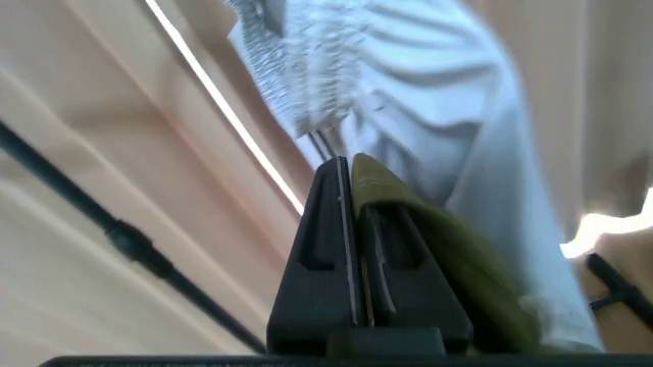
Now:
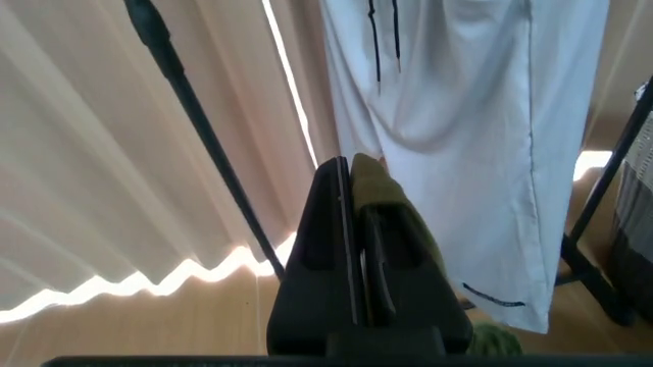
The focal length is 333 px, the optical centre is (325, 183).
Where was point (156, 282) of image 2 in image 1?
out of view
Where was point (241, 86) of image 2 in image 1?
[244, 229]
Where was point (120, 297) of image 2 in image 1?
out of view
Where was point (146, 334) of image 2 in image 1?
out of view
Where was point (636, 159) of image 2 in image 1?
out of view
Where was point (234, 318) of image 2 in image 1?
out of view
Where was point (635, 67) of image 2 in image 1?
out of view
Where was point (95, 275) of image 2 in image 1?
out of view
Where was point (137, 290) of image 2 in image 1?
out of view
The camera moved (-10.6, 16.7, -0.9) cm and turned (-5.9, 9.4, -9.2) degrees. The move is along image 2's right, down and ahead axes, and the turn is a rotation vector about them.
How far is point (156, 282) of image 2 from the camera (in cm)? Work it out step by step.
Same point in image 1: out of view, so can't triangulate
Depth by eye ≈ 100.7 cm
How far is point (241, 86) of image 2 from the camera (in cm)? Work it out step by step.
Same point in image 1: (244, 229)
Lens distortion: small
Corrected for the turn = (244, 229) rotated by (5.9, -9.4, 9.2) degrees = (180, 177)
Shift in y = 177 - 86 = 91 px
Pixels from centre = 177 - 183 = -6 px
Depth = (focal length · move down - pixels from centre · move ahead) / shift = (333 · 16.7 - (-6) · (-0.9)) / 91 = (5561.1 - 5.4) / 91 = 5555.7 / 91 = 61.1 cm
